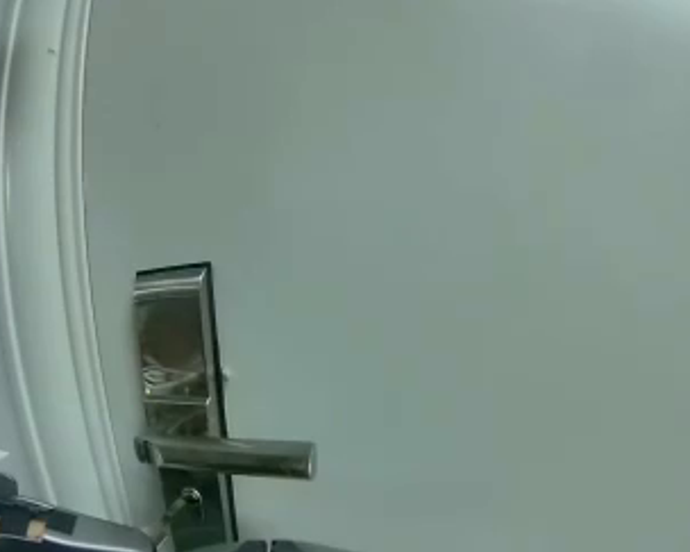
measured depth of the door at pixel <523, 262>: 0.22 m
distance the door at pixel <523, 262> to the surface at <475, 237>: 0.03 m
the surface at <155, 544> camera depth: 0.16 m
how much farther the surface at <153, 196> is than the surface at <516, 414>: 0.04 m
the surface at <98, 330> range from camera: 0.26 m
the surface at <125, 182> camera depth: 0.26 m
Distance (the surface at <516, 414>, the surface at <155, 544>): 0.27 m
